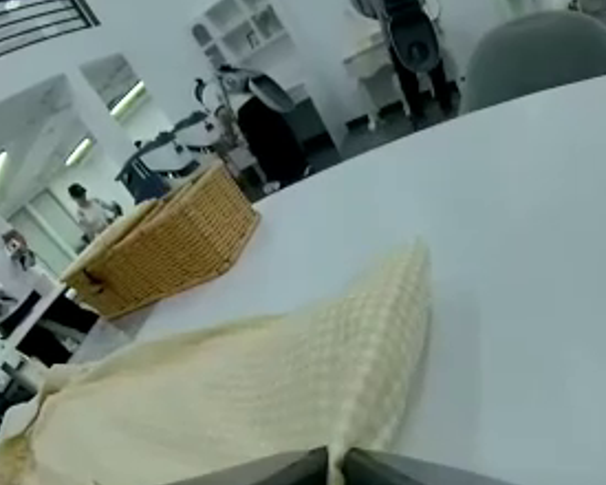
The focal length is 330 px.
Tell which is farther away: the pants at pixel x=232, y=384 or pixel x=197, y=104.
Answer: pixel x=197, y=104
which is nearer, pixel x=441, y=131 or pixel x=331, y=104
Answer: pixel x=441, y=131
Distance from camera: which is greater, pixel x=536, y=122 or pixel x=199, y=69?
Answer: pixel x=199, y=69
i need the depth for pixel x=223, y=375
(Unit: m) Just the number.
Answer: 0.19
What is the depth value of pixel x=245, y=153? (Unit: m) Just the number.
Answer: 3.57
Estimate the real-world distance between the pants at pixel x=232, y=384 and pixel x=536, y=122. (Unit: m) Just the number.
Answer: 0.36
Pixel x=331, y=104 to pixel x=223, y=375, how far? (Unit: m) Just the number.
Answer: 3.72
